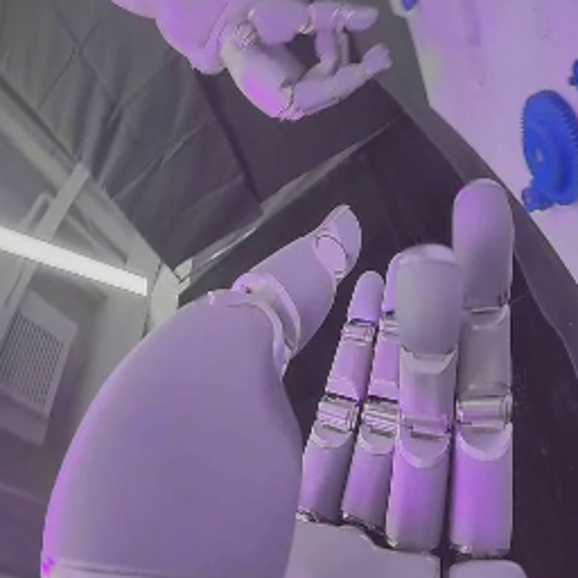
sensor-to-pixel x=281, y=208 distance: 4 ft.
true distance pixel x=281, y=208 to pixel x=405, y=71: 3 ft.
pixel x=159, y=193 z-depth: 4 ft.
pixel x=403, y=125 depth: 4 ft.
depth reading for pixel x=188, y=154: 4 ft.
